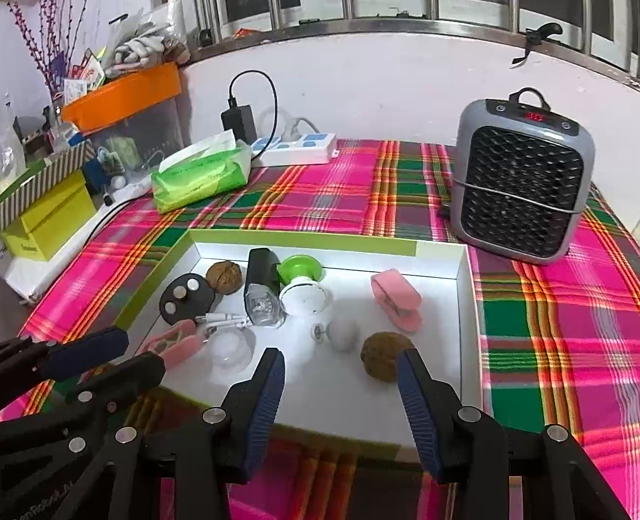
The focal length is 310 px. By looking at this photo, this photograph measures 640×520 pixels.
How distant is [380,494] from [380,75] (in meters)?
0.547

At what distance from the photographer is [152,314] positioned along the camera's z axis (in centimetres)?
22.4

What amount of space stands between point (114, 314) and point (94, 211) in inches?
13.05

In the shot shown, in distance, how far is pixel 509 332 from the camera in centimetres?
18.2

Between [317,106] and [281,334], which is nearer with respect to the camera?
[281,334]

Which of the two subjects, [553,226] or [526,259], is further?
[526,259]

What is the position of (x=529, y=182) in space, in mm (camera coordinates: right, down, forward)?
(154, -61, 186)

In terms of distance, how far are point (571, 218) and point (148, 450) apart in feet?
0.924

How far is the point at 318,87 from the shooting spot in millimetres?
495

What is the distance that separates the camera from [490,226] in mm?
223

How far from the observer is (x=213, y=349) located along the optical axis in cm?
18.3

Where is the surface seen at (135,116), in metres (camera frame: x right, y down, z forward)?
(-0.351, -0.276, 0.460)

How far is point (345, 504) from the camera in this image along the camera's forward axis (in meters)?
0.119

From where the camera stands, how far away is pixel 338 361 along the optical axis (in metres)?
0.187

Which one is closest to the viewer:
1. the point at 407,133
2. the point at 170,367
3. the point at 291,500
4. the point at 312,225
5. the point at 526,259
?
the point at 291,500

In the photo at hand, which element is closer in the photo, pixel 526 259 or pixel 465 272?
pixel 465 272

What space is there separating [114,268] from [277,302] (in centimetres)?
24.2

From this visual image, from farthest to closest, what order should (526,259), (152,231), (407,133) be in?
1. (407,133)
2. (152,231)
3. (526,259)

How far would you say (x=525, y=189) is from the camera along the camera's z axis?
0.191 m

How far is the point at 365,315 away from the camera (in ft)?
0.693

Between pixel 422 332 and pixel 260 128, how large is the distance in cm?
53.3

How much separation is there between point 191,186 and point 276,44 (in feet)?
1.049

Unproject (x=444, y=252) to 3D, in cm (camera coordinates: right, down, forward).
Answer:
(9.1, -0.6, 21.2)
